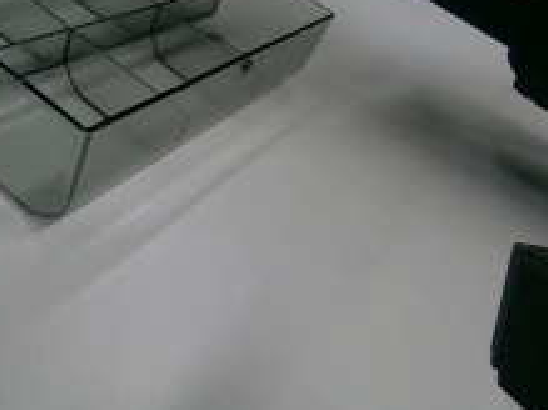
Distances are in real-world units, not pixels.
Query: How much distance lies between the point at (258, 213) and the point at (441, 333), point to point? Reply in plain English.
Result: Roughly 8.5 centimetres in a straight line.
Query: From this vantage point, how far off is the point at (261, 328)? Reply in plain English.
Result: The point at (261, 328) sits about 18.3 centimetres away.
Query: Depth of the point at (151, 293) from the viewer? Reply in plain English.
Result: Estimated at 17.1 centimetres.
